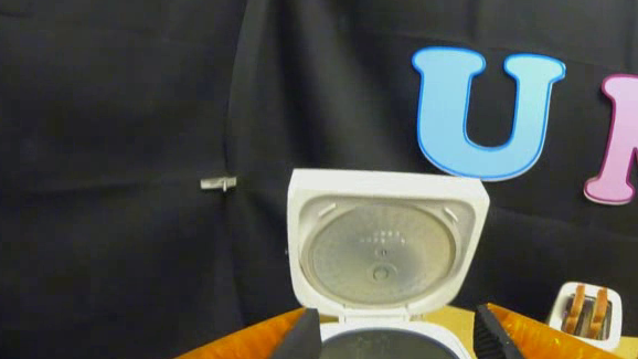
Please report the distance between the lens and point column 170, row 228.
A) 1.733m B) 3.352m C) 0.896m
C
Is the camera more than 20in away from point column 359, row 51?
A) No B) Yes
B
